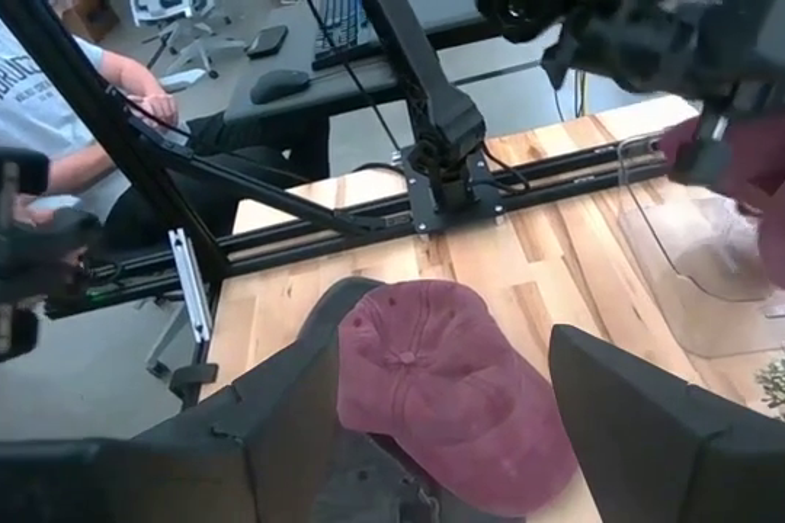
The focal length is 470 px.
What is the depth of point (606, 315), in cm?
52.6
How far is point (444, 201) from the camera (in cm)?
66.1
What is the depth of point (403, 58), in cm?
53.8
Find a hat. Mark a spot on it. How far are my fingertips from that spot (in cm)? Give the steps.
Where the fingertips would meet: pixel (450, 345), depth ~ 10.9 cm
Hat: pixel (442, 390), depth ~ 42.2 cm
Ahead = object depth - fingertip depth = 42.2 - 10.9 = 31.3 cm
Right of the fingertips ~ 2.3 cm
Down from the fingertips ~ 9.4 cm
Straight-line distance = sqrt(ahead**2 + right**2 + down**2) = sqrt(31.3**2 + 2.3**2 + 9.4**2) = 32.8 cm
